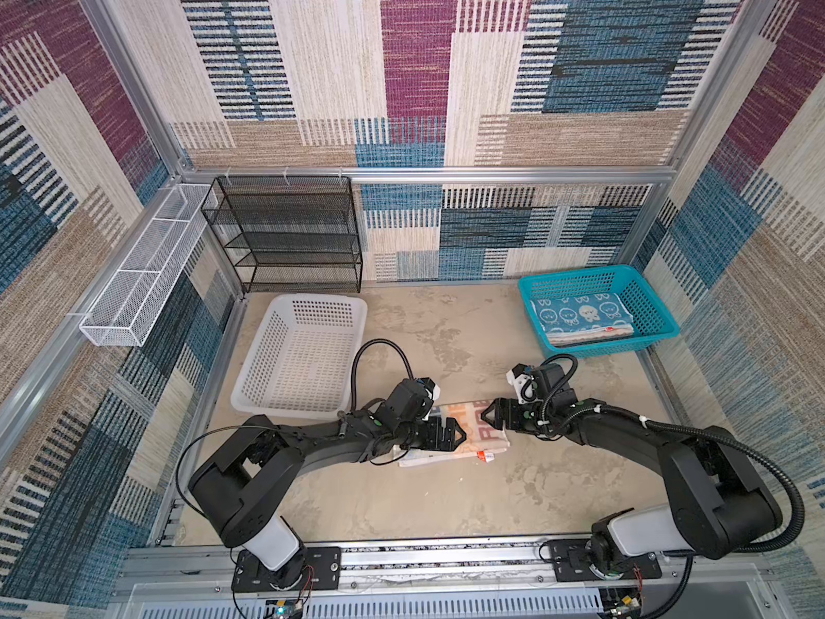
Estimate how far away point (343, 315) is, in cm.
108.0
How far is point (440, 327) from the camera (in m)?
1.122
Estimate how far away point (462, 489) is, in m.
0.849
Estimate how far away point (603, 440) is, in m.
0.614
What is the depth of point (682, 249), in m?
0.955
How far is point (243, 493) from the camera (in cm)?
45.0
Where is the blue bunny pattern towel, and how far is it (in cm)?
(588, 315), 109.9 cm
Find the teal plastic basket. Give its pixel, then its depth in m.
(652, 322), 1.043 m
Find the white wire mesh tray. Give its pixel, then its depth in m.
(173, 230), 0.871 m
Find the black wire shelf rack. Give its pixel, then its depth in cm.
(280, 233), 111.9 cm
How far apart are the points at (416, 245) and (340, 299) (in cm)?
29.1
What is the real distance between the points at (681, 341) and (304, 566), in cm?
99.4
